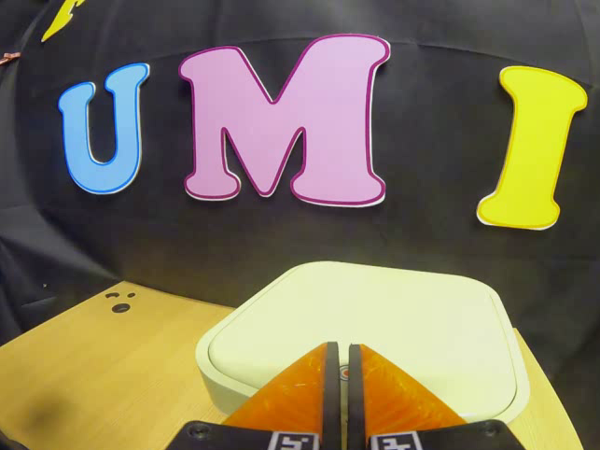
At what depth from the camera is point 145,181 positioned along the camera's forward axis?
54.4cm

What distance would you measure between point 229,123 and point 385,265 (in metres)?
0.372

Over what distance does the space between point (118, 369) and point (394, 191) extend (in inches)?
24.55

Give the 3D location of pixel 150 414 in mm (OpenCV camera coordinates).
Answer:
(-256, 336, 338)

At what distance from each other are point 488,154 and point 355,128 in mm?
200

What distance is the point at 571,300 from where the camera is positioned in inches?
15.57

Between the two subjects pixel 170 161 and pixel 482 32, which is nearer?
pixel 482 32

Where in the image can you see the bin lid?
(361,319)

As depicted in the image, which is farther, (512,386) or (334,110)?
(334,110)

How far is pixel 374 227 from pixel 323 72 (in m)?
0.280

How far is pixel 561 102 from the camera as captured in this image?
27.5 cm

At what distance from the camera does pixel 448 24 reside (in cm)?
29.4

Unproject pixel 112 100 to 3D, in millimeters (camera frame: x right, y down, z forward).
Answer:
(-399, -284, 472)

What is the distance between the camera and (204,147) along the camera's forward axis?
47.8 centimetres

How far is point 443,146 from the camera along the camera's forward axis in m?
0.373

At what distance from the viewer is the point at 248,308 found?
0.725 ft

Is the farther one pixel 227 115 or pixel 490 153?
pixel 227 115

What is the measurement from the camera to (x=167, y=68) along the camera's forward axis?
0.436m
